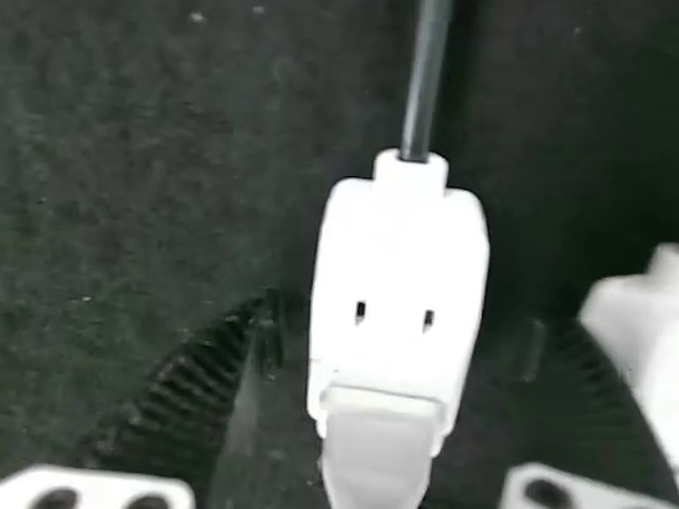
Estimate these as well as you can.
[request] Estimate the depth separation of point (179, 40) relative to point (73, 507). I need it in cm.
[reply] 2.2 cm
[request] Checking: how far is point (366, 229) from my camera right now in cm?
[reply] 9.4 cm
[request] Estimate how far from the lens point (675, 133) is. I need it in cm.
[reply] 9.9 cm
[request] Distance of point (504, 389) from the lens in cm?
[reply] 13.2 cm
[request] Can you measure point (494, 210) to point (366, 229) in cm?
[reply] 3.0 cm
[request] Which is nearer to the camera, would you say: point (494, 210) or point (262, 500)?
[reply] Point (494, 210)
